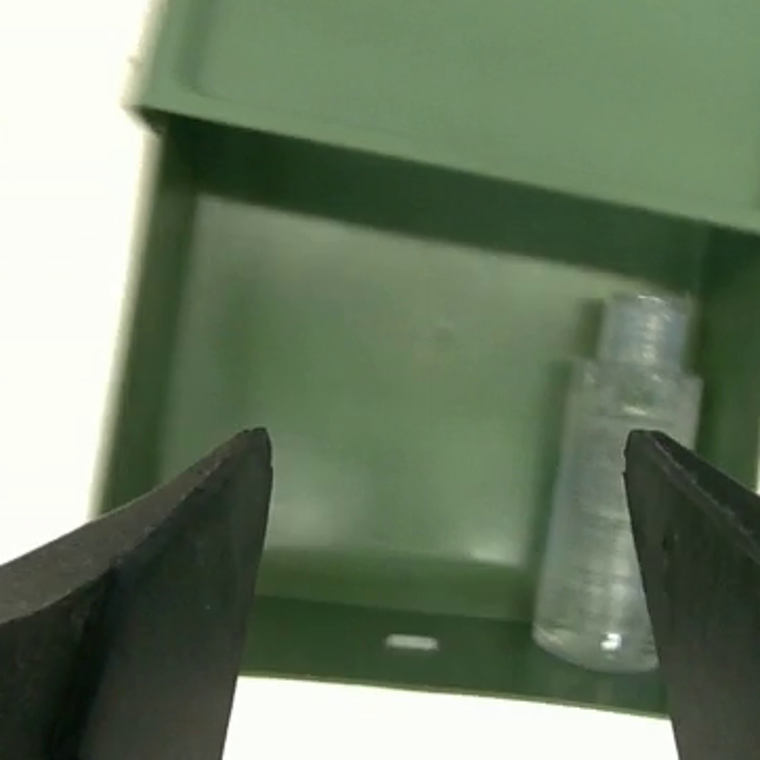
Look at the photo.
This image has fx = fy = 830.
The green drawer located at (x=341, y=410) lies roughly 14 cm from the fingertips.
